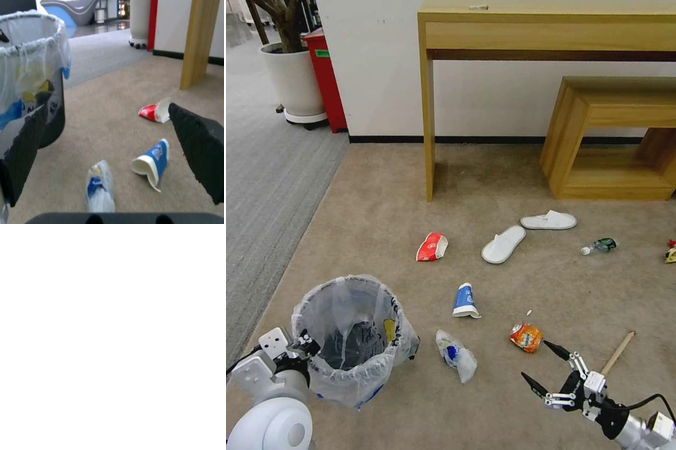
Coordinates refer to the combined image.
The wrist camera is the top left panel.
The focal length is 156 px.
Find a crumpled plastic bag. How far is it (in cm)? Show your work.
Location: (100, 187)
Endpoints: (85, 187), (113, 185)
Size in the image = √((113 - 85)² + (187 - 185)²) = 28 px
Real size ≈ 6.9 cm
Depth = focal length · real size / size in the image = 156 · 6.9 / 28 = 38.4 cm
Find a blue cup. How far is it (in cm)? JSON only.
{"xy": [152, 159], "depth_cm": 42.6}
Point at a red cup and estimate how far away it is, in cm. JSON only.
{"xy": [153, 111], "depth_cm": 66.9}
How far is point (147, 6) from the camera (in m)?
1.76
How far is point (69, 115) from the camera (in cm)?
77.7
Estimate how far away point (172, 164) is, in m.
0.48
